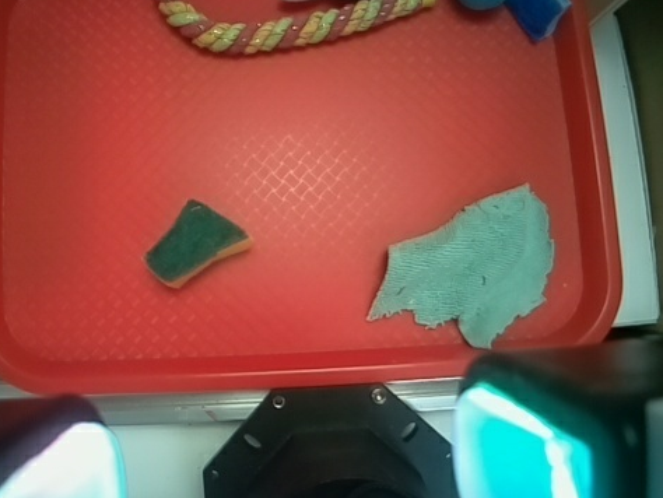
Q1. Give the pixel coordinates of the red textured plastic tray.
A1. x=66, y=114

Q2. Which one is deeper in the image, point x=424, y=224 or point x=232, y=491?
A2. Point x=424, y=224

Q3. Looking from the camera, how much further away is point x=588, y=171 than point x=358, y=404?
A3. 4.4cm

